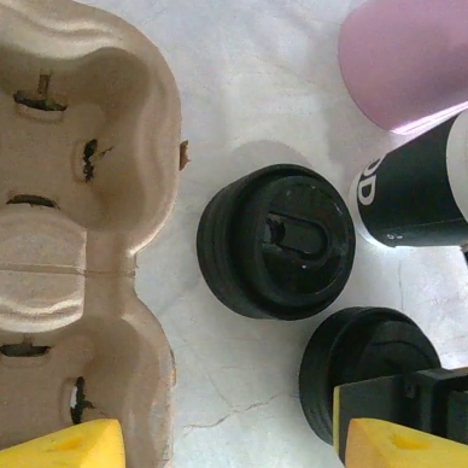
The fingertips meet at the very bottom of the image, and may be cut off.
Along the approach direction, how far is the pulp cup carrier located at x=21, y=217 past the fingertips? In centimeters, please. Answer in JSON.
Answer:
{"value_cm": 9.6}
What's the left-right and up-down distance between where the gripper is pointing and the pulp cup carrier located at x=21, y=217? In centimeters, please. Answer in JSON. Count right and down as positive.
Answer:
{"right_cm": -7.8, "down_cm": -1.3}
